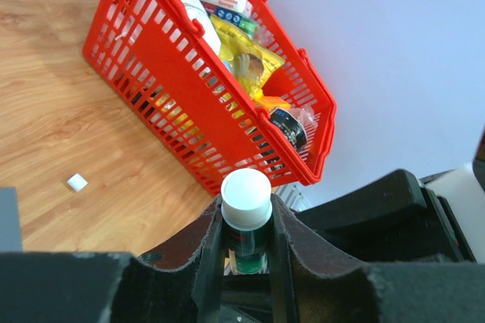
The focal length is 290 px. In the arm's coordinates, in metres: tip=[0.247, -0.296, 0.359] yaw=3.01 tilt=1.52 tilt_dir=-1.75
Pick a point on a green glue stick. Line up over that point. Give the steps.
Green glue stick: pixel (245, 188)
Where the gripper would land: (48, 292)
Offset right in the image ≈ -0.032 m (as if seen from straight overhead; perspective puts the point's pixel right of the landing spot)
Offset up in the image ≈ -0.020 m (as if seen from straight overhead; perspective puts the point's pixel above the landing spot)
Image right, in the arm's axes = (cos(yaw), sin(yaw)) = (cos(3.01), sin(3.01)) = (-0.991, 0.131)
Image up, in the arm's axes = (-sin(yaw), cos(yaw)) = (-0.131, -0.991)
Move = offset right × image right + offset up × image up = -0.032 × (-0.991, 0.131) + (-0.020) × (-0.131, -0.991) = (0.034, 0.016) m
Goal = tip + move = (0.247, -0.296) + (0.034, 0.016) = (0.281, -0.280) m
Length of the move = √(0.034² + 0.016²) = 0.038 m
Lined up to begin with (within 0.02 m)? 0.038 ≥ 0.02, so no
